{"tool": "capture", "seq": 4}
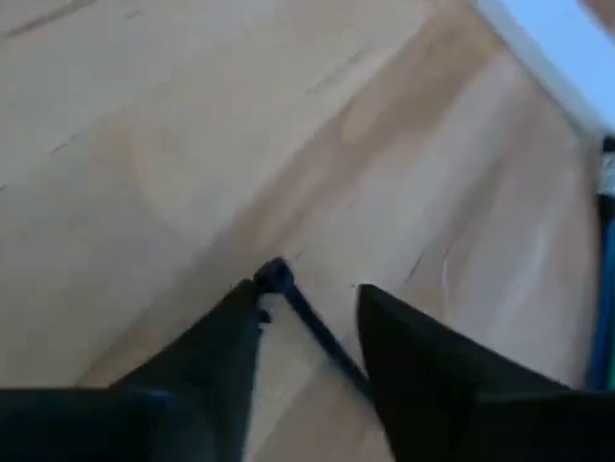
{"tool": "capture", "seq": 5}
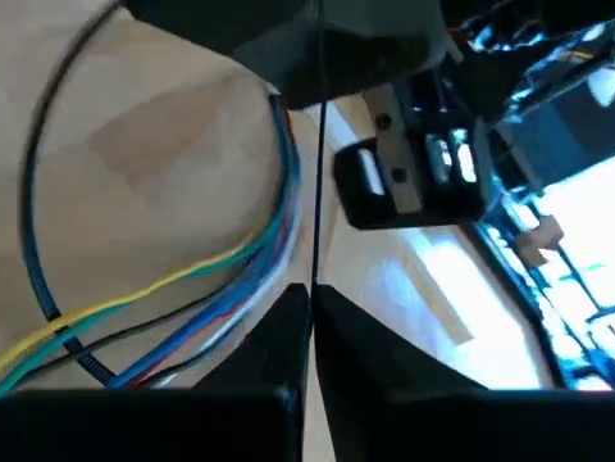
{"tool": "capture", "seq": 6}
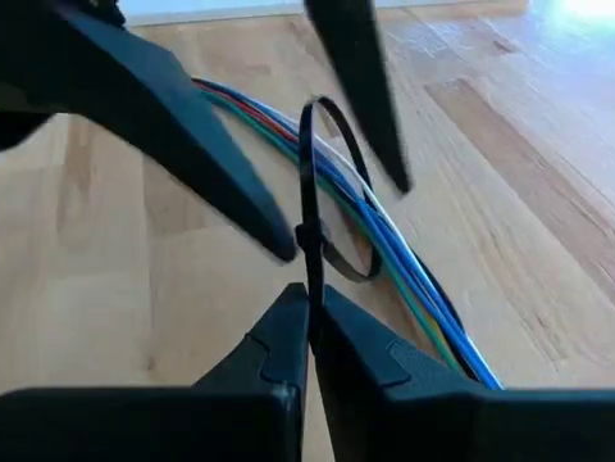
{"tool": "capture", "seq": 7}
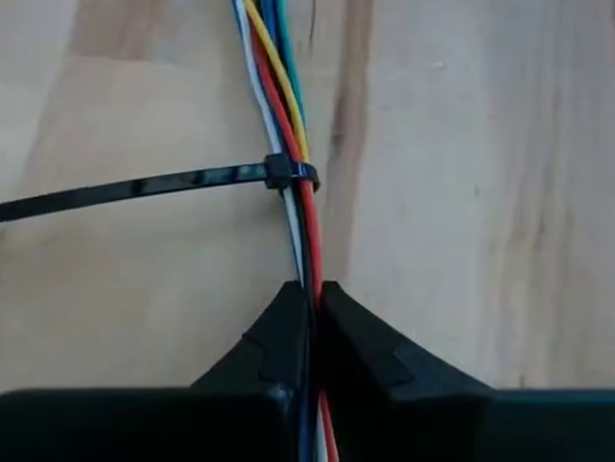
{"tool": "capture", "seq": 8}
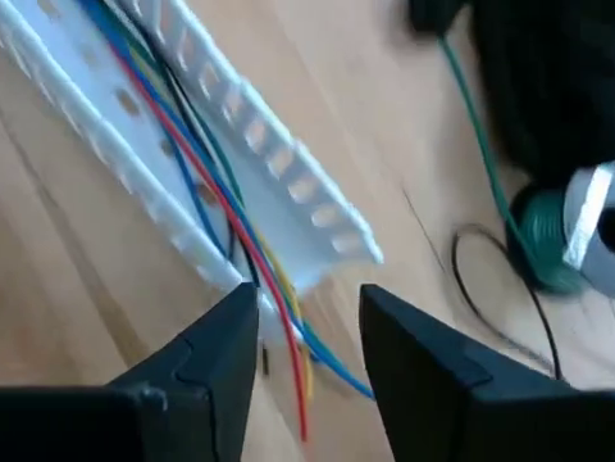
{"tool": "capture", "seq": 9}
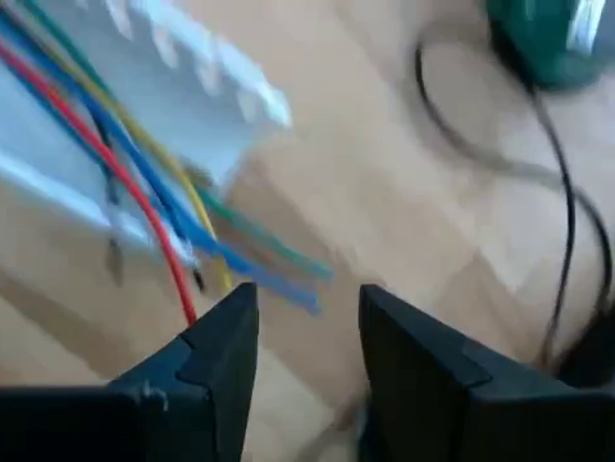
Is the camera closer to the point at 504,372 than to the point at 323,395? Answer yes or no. yes
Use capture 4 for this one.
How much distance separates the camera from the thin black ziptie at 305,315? 11.1 cm
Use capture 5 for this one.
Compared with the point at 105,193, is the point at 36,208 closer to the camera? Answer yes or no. yes
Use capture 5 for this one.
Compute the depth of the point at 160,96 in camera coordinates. 20.5 cm
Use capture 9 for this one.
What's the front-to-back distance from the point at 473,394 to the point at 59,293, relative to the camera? 7.6 cm
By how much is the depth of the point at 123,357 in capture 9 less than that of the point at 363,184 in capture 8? 6.8 cm
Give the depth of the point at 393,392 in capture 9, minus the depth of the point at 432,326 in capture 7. -2.8 cm
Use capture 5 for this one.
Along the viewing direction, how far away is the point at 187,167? 19.5 cm
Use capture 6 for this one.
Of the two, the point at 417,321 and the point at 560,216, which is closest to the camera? the point at 417,321
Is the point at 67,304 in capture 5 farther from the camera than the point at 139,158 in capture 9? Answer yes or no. no
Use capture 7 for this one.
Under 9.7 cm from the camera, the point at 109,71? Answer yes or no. no
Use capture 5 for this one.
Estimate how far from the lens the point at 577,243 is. 300.2 cm
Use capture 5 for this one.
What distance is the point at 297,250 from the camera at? 23.8 cm
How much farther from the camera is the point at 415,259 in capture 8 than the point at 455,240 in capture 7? 10.1 cm
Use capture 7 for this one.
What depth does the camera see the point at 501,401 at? 3.6 cm
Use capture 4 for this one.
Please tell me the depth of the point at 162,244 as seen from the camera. 10.3 cm
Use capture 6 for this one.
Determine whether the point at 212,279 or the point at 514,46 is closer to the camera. the point at 212,279
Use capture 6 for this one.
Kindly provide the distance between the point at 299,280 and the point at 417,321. 4.9 cm
